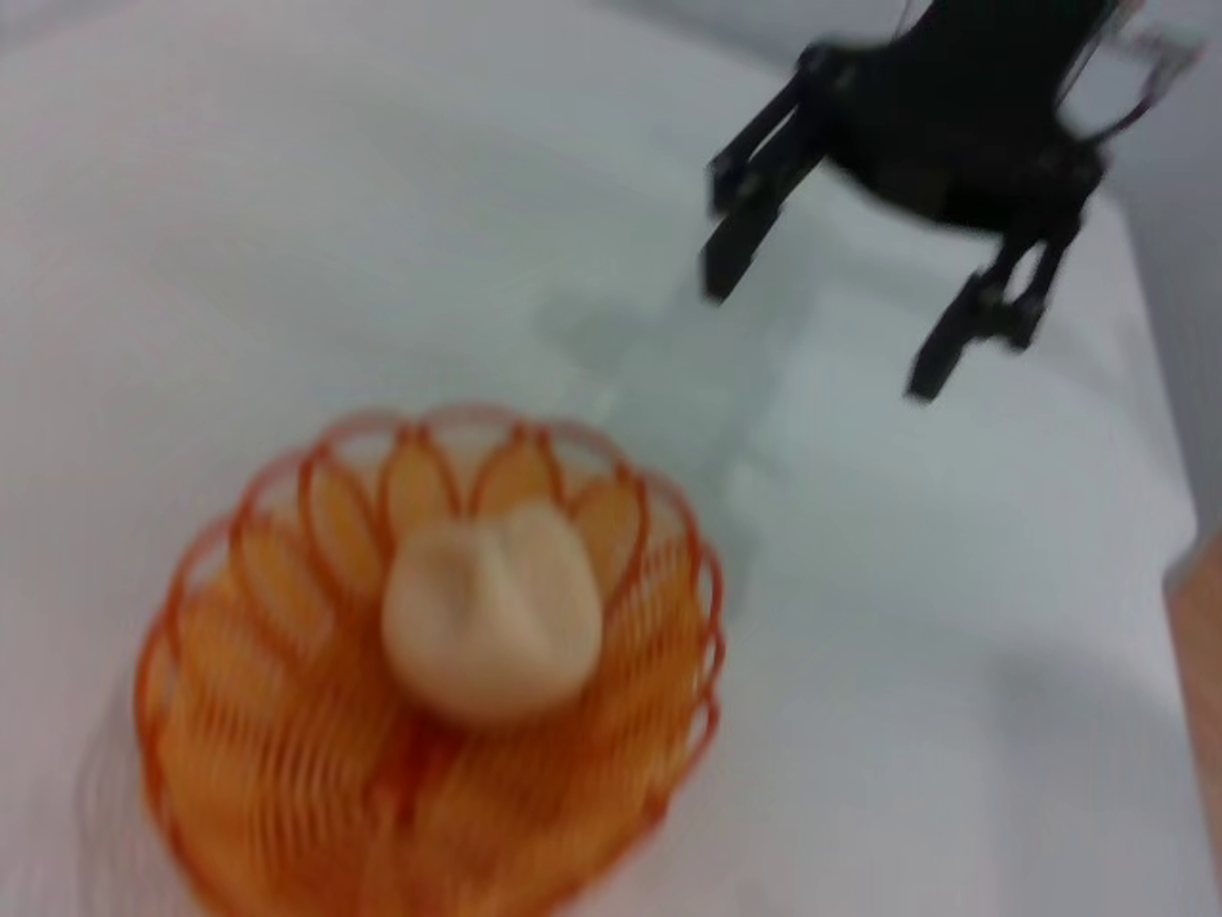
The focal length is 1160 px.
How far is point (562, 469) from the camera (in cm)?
35.6
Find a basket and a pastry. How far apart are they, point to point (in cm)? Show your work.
Basket: pixel (287, 765), depth ≈ 27.7 cm
Pastry: pixel (493, 616), depth ≈ 28.0 cm
Difference in the image plane ≈ 5.9 cm
Depth difference = 28.0 − 27.7 = 0.3 cm
Straight-line distance = √(difference in the image plane² + depth difference²) = √(5.9² + 0.3²) = 5.9 cm
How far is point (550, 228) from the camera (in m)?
0.522
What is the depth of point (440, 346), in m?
0.434
